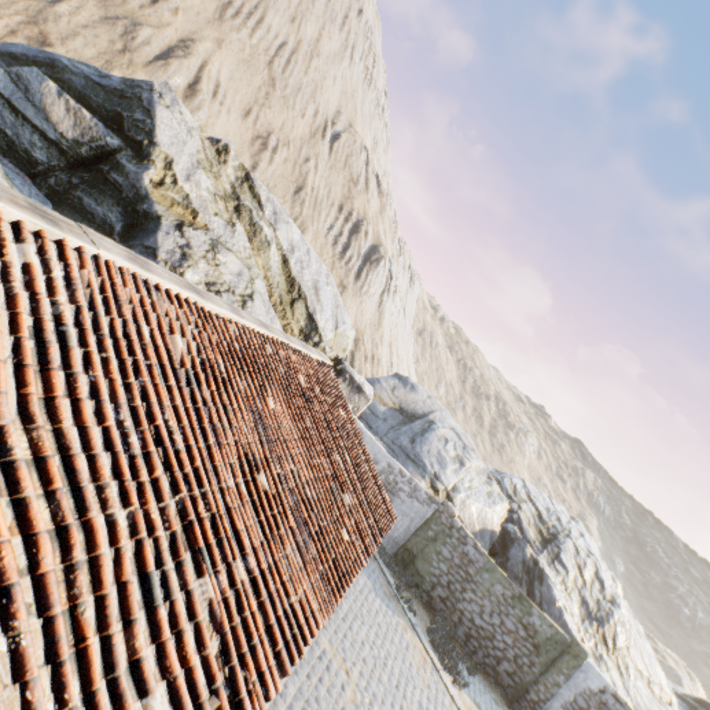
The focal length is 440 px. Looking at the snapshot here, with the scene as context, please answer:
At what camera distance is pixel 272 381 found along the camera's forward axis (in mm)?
7249

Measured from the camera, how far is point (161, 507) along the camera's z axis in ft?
12.3

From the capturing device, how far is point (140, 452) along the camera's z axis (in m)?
3.82

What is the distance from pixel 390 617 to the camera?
46.7 feet

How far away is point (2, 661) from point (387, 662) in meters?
12.1

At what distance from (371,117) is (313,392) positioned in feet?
224

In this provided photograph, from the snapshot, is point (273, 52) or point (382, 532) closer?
point (382, 532)

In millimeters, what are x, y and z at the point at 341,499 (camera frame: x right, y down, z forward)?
(-212, 2470, 7833)

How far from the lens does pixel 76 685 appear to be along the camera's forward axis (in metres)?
2.56

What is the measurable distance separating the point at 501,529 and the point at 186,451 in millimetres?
21628

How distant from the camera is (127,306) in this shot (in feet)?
14.5

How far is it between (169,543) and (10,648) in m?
1.34

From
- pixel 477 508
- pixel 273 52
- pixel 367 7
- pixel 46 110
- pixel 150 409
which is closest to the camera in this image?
pixel 150 409

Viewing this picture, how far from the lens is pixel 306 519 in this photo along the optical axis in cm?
604

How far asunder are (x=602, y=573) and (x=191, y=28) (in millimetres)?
47644

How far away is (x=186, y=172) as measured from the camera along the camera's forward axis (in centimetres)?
1448

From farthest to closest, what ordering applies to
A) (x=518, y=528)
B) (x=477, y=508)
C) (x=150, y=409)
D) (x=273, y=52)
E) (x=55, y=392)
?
(x=273, y=52)
(x=518, y=528)
(x=477, y=508)
(x=150, y=409)
(x=55, y=392)

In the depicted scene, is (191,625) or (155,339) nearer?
(191,625)

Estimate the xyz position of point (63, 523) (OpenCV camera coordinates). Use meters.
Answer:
(-1.74, 1.01, 2.85)

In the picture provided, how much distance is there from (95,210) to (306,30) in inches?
1884

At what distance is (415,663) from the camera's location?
13.1 metres

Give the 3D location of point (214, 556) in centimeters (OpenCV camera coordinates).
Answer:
(-119, 172, 399)

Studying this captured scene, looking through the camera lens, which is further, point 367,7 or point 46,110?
point 367,7
